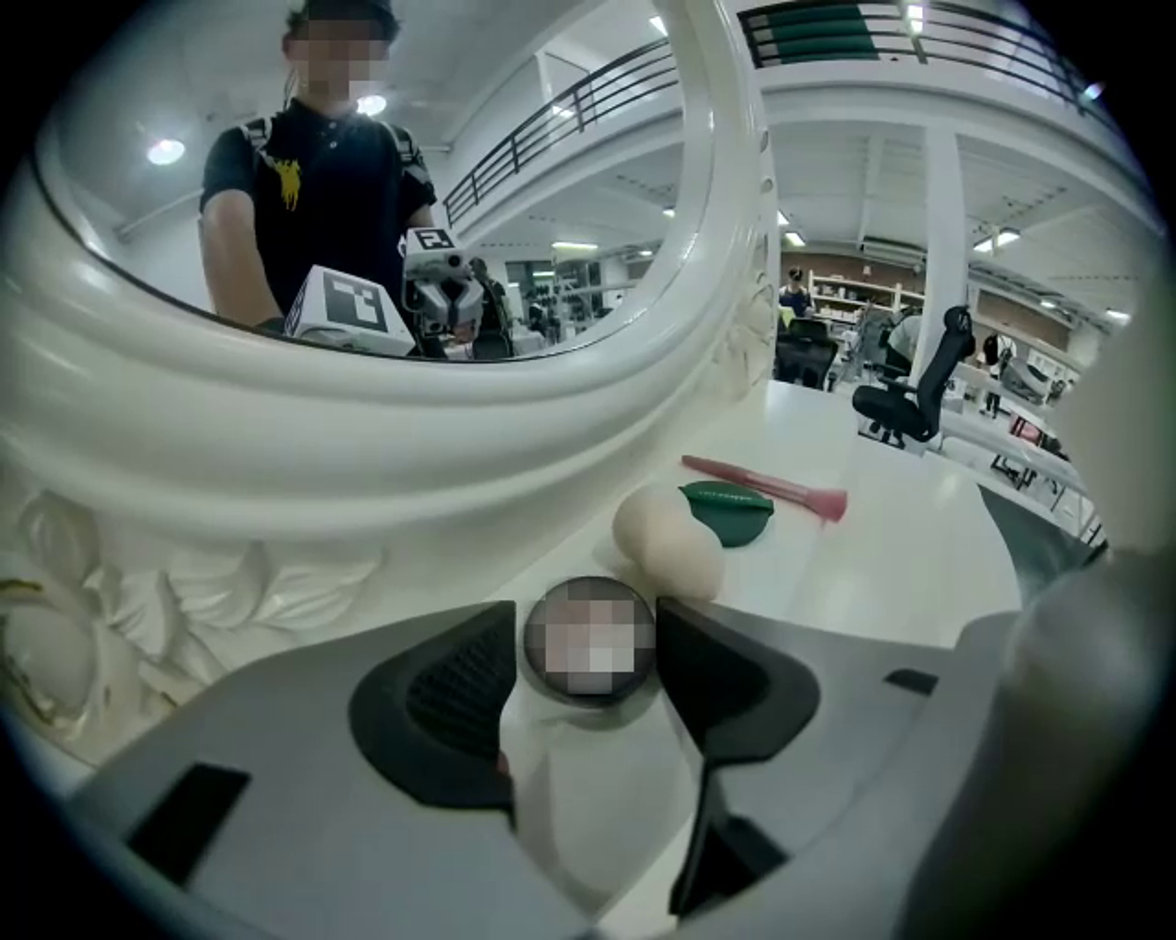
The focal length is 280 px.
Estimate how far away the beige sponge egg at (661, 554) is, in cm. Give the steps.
Actual size ≈ 3.2 cm
Endpoints: (640, 572), (700, 523)
Apparent size = √((700 - 640)² + (572 - 523)²) = 77 px
Distance = focal length × actual size / apparent size = 280 × 3.2 / 77 = 11.6 cm
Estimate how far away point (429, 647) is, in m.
0.055
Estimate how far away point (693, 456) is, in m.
0.215
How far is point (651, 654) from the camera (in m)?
0.083
